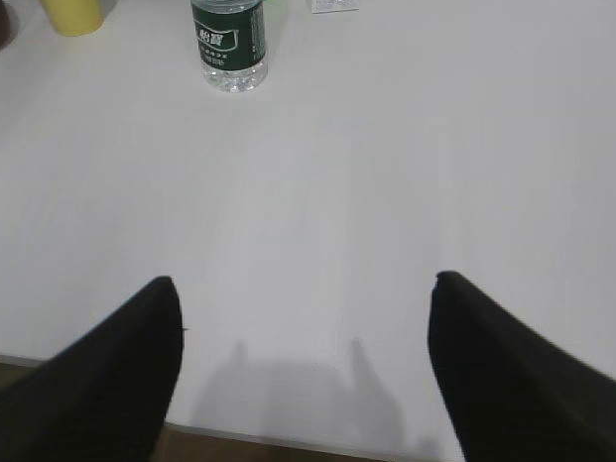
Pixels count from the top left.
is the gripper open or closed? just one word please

open

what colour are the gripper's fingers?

black

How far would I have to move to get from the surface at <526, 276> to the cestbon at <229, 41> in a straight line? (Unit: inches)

10.8 in

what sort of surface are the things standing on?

a plain white tabletop

